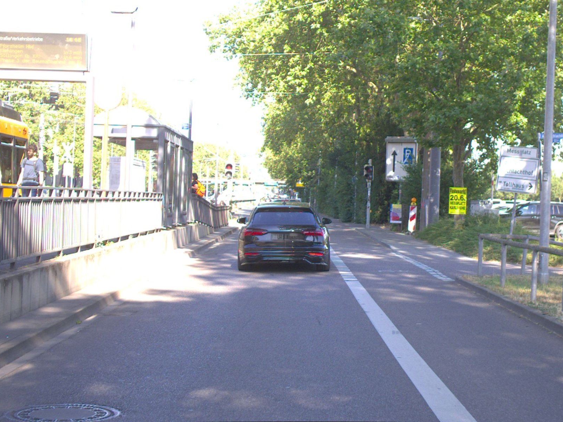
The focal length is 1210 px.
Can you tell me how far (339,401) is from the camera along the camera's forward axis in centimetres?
892

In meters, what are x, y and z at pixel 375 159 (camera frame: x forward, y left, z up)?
(69.14, -5.39, 2.94)

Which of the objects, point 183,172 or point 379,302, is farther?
point 183,172

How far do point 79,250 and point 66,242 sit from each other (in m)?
1.62

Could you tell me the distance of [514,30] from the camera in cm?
3830

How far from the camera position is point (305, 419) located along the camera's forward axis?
26.8 feet

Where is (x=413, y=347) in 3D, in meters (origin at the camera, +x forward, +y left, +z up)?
(12.08, -1.33, -1.36)

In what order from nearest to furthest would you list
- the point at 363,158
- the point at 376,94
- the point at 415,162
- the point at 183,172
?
the point at 183,172
the point at 415,162
the point at 376,94
the point at 363,158

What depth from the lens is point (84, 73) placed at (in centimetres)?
1955

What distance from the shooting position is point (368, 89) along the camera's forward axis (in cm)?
6175

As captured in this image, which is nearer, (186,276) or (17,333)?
(17,333)

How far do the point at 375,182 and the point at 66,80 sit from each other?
1996 inches

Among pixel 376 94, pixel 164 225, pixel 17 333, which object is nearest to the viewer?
pixel 17 333

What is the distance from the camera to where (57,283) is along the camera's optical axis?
15024 mm

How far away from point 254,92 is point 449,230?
1781 centimetres

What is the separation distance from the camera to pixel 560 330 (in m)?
13.9

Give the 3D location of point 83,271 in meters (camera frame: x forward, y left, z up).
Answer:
(16.81, 2.76, -0.84)

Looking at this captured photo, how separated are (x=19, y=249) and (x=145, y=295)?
4.53m

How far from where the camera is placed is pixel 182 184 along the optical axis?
31.8m

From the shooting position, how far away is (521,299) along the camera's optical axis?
54.9 feet

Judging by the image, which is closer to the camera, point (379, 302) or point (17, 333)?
point (17, 333)

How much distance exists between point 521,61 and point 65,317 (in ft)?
87.3

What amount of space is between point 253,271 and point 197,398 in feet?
48.1
